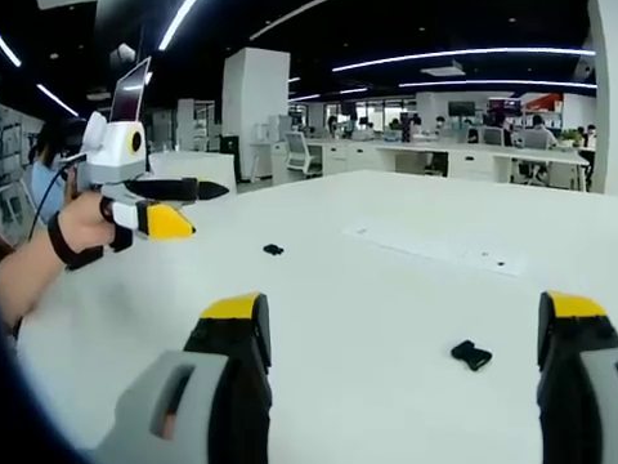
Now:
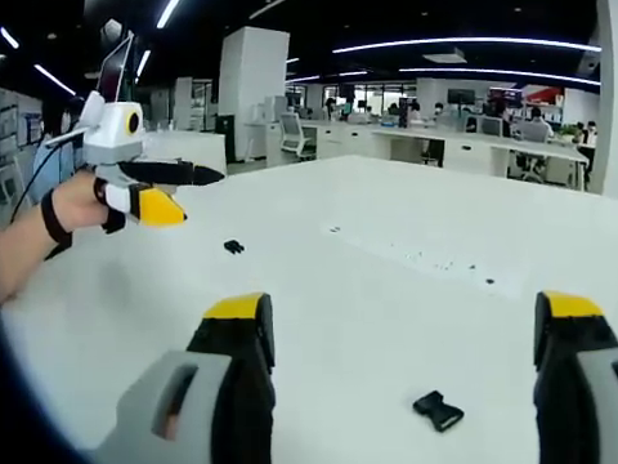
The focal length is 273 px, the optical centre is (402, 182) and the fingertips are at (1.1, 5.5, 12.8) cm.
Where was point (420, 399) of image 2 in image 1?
[455, 348]
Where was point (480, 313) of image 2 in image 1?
[494, 289]
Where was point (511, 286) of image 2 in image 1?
[520, 264]
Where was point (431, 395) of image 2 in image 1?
[464, 343]
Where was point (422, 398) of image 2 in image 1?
[456, 347]
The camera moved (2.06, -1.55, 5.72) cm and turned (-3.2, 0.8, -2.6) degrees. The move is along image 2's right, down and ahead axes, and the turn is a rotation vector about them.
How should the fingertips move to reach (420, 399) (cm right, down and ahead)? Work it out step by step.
In image 1: (455, 348)
Lens distortion: too large to triangulate
Estimated depth ≈ 13.3 cm
Right of the camera ≈ 1.1 cm
Down from the camera ≈ 13.8 cm
Offset = (right, down, depth) − fingertips = (1.1, 13.8, 13.3) − (1.1, 5.5, 12.8) = (0.0, 8.3, 0.5) cm
Is that point where the fingertips would close? no
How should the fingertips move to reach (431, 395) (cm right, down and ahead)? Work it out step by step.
In image 1: (464, 343)
Lens distortion: too large to triangulate
Estimated depth ≈ 13.6 cm
Right of the camera ≈ 1.9 cm
Down from the camera ≈ 13.7 cm
Offset = (right, down, depth) − fingertips = (1.9, 13.7, 13.6) − (1.1, 5.5, 12.8) = (0.8, 8.2, 0.8) cm
Is that point where the fingertips would close? no
